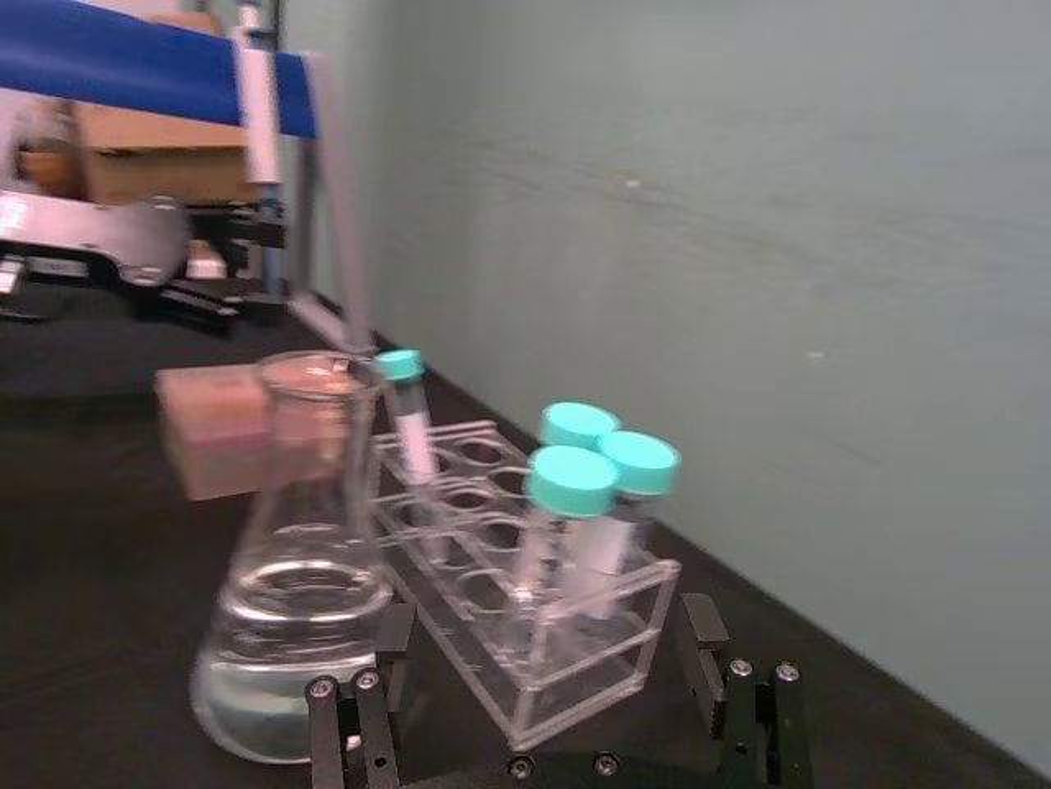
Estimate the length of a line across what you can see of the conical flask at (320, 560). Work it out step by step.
True span ≈ 5.5 cm
Endpoints: (240, 544), (383, 574)
Span in pixels = √((383 - 240)² + (574 - 544)²) = 146 px
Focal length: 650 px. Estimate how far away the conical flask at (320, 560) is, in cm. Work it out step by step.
Distance = focal length · true span / span in pixels = 650 · 5.5 / 146 = 24.5 cm
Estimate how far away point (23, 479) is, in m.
0.38
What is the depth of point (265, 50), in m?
0.52
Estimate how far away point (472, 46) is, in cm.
108.8
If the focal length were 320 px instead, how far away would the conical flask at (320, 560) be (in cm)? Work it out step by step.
Distance = focal length · true span / span in pixels = 320 · 5.5 / 146 = 12.1 cm
